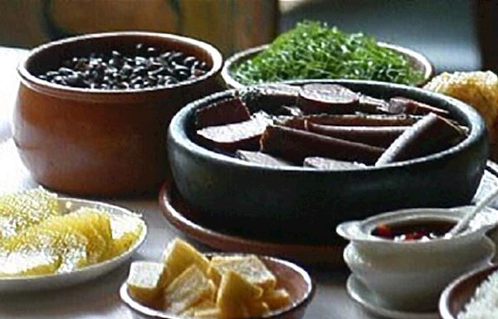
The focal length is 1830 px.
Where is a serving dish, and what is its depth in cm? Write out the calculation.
Position in the image: (322, 190)
Edges: (178, 187), (484, 165)
Apparent span = √((484 - 178)² + (187 - 165)²) = 307 px
True span ≈ 25.3 cm
Depth = focal length × true span / apparent span = 1830 × 25.3 / 307 = 150.8 cm
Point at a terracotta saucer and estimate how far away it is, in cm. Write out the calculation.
Position in the image: (237, 242)
Edges: (161, 209), (344, 265)
Apparent span = √((344 - 161)² + (265 - 209)²) = 191 px
True span ≈ 15.9 cm
Depth = focal length × true span / apparent span = 1830 × 15.9 / 191 = 152.3 cm
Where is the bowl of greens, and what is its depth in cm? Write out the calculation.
Position in the image: (326, 60)
Edges: (228, 60), (427, 60)
Apparent span = 427 - 228 = 199 px
True span ≈ 21.0 cm
Depth = focal length × true span / apparent span = 1830 × 21.0 / 199 = 193.1 cm
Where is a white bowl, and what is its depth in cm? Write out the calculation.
Position in the image: (415, 258)
Edges: (349, 266), (493, 246)
Apparent span = √((493 - 349)² + (266 - 246)²) = 145 px
True span ≈ 11.2 cm
Depth = focal length × true span / apparent span = 1830 × 11.2 / 145 = 141.4 cm
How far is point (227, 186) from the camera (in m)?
1.515
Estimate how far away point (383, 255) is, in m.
1.406
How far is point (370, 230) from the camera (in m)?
1.436
